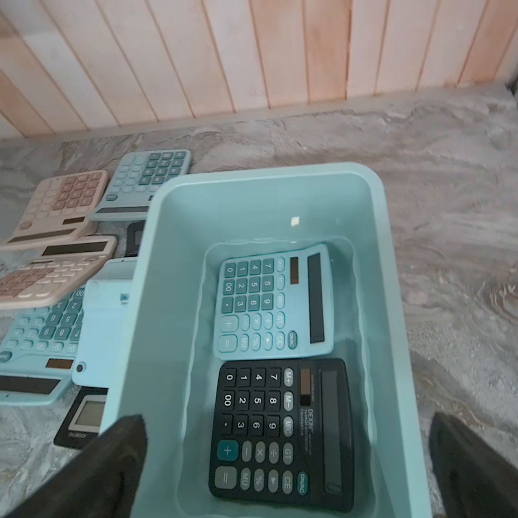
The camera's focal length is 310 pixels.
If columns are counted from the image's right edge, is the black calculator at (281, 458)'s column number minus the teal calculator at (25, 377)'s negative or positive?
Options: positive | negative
negative

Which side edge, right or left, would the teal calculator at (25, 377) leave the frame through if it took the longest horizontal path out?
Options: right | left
right

